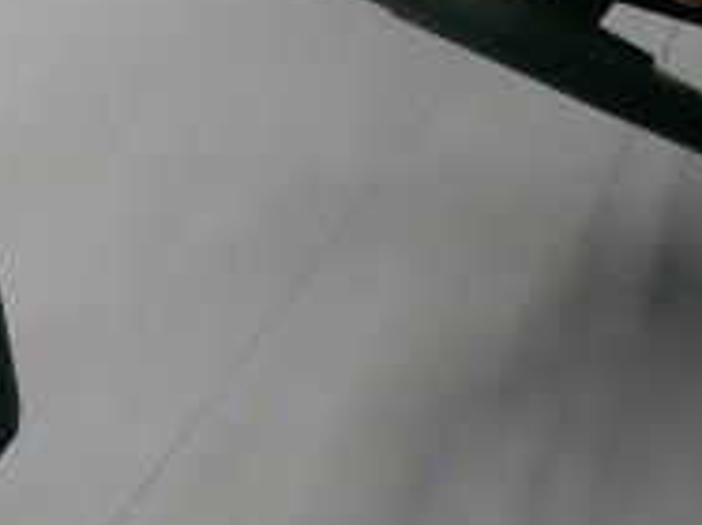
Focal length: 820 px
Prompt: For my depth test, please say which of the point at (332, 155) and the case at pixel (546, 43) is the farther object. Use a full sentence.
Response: Between the case at pixel (546, 43) and the point at (332, 155), the one that lies farther from the camera is the point at (332, 155).

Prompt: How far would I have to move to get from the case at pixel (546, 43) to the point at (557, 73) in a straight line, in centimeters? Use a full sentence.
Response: The distance of the case at pixel (546, 43) from the point at (557, 73) is about 0.7 cm.

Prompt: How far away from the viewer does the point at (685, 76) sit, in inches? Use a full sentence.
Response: The camera is separated from the point at (685, 76) by 18.2 in.

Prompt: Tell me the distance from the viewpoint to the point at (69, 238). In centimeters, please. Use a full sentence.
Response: In camera coordinates, the point at (69, 238) has a depth of 31.6 cm.

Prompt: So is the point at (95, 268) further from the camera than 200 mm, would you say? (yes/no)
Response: yes

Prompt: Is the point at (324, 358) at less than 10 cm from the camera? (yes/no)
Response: no

